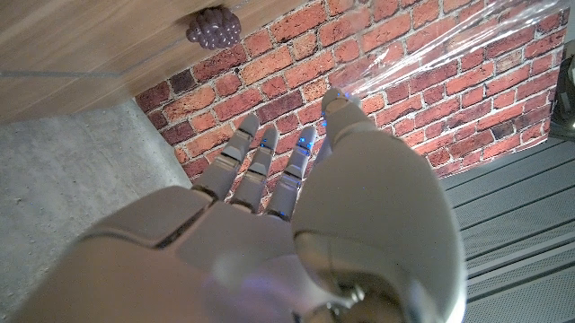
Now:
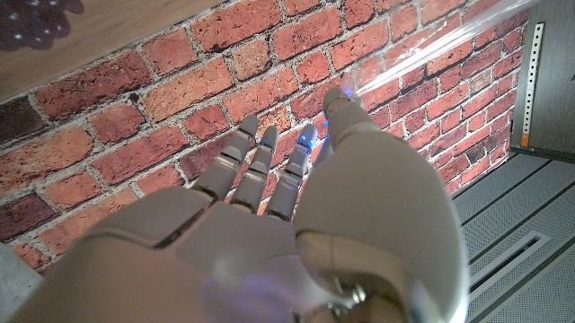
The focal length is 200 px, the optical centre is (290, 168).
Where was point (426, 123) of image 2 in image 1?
[444, 97]
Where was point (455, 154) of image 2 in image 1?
[479, 129]
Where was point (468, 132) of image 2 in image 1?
[493, 109]
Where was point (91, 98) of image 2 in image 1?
[216, 70]
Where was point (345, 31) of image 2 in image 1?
[373, 24]
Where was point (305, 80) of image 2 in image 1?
[340, 60]
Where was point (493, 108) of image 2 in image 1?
[525, 87]
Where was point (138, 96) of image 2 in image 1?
[239, 69]
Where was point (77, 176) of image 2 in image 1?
[205, 114]
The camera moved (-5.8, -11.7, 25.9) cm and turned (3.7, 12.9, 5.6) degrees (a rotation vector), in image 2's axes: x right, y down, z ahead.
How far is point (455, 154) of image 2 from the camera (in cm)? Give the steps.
Same point in image 1: (479, 129)
Lens distortion: small
Corrected for the turn = (479, 129) rotated by (-3.7, -12.9, -5.6) degrees = (403, 134)
Disparity in x = 403 - 455 = -52 px
Pixels from centre = 403 - 290 = 113 px
Depth = (focal length * move right - pixels from centre * move ahead) / disparity = (200 * (-5.8) - 113 * 25.9) / (-52) = (-1160 - 2926.7) / (-52) = -4086.7 / (-52) = 78.6 cm
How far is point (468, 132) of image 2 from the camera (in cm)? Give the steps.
Same point in image 1: (493, 109)
Lens distortion: small
Corrected for the turn = (493, 109) rotated by (-3.7, -12.9, -5.6) degrees = (411, 117)
Disparity in x = 411 - 468 = -57 px
Pixels from centre = 411 - 290 = 121 px
Depth = (focal length * move right - pixels from centre * move ahead) / disparity = (200 * (-5.8) - 121 * 25.9) / (-57) = (-1160 - 3133.9) / (-57) = -4293.9 / (-57) = 75.3 cm
